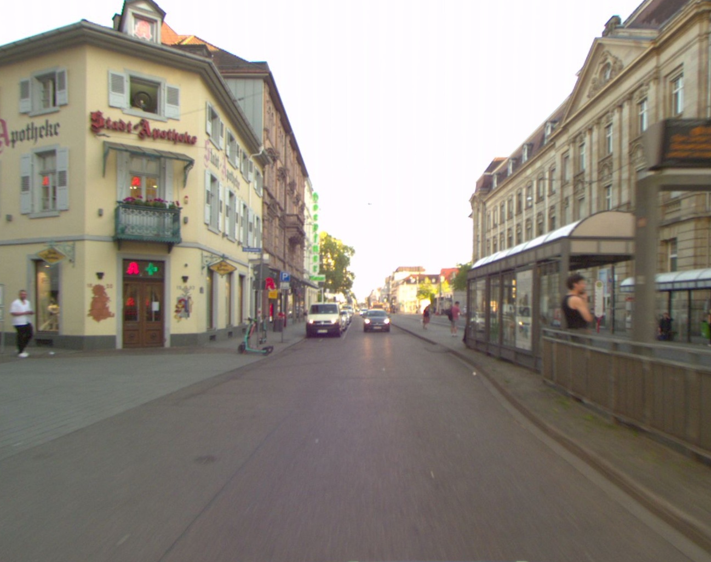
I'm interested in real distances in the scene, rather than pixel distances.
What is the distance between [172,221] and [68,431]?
1128 centimetres

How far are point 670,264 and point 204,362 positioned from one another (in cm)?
2706

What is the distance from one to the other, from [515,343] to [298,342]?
14.1 meters

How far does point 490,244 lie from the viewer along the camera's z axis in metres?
70.4

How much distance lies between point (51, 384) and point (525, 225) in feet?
174

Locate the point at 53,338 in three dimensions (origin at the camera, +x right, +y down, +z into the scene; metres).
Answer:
(-10.16, 1.95, 16.64)

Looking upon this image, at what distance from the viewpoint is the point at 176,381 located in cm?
1103

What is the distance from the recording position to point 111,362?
1412cm

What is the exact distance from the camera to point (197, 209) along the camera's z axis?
18.2 meters

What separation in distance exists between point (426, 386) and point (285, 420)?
13.3 ft

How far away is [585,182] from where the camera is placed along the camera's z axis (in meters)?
39.5

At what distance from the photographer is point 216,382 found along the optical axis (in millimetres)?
11147

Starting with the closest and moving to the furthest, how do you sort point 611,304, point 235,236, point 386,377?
1. point 386,377
2. point 235,236
3. point 611,304

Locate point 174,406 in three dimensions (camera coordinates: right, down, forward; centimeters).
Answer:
(-308, 215, 834)

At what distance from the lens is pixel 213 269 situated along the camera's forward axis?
18.7m

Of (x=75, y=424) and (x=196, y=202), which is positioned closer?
(x=75, y=424)

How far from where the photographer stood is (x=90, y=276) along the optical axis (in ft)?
53.4

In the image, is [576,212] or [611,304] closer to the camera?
[611,304]

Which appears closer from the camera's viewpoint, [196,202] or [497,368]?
[497,368]

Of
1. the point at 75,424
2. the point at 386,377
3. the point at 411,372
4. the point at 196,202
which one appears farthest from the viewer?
the point at 196,202

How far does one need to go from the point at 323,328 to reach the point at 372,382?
15471 millimetres

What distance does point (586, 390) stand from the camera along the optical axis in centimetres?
640

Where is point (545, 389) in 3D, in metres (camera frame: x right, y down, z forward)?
(3.12, 1.78, 8.06)
